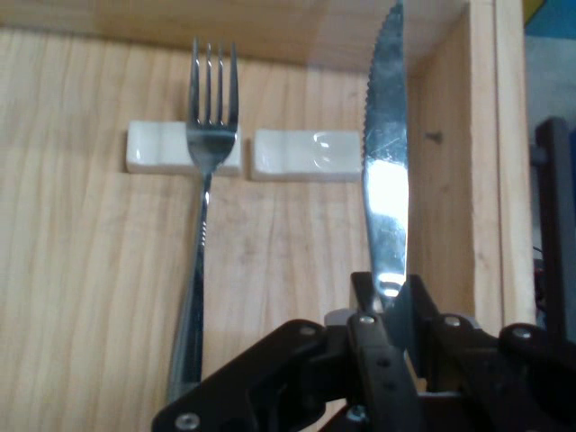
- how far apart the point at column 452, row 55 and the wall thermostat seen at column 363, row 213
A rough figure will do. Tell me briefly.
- I'd need a view that shows the wall thermostat, and this one doesn't.
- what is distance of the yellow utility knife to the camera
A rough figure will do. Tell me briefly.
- This photo doesn't show any yellow utility knife.
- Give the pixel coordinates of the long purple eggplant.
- This photo doesn't show any long purple eggplant.
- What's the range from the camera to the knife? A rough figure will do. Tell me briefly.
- Around 17 centimetres.
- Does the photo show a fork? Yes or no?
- yes
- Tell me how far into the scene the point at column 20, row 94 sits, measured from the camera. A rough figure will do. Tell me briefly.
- Looks like 38 centimetres.
